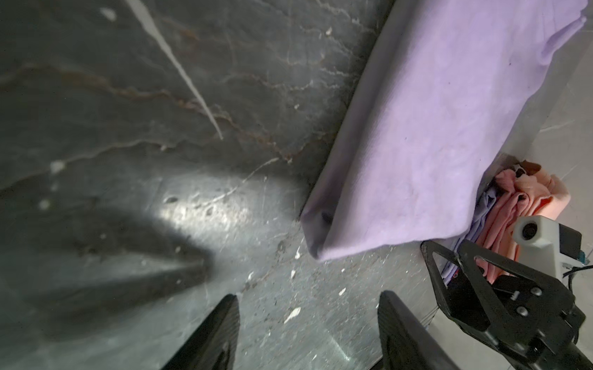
the surface at (30, 199) or the surface at (398, 52) farther away: surface at (398, 52)
sensor-to-surface at (549, 33) distance (m): 0.165
measured depth of the surface at (431, 8) (m): 0.082
lens-to-surface at (203, 262) distance (m): 0.098
estimated depth of the surface at (313, 36) (m): 0.083
